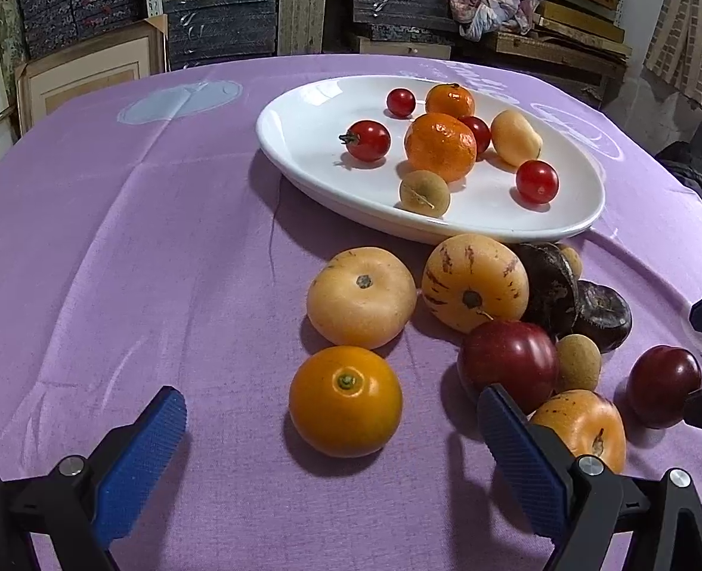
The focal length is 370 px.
1. Relative to the camera, is the surface at 260,414 farther off than the surface at 317,395? Answer yes or no.
yes
2. How far back from the lens is the surface at 447,174?
221 millimeters from the camera.
3. Depth reading at the surface at 126,247?
About 192 millimeters.
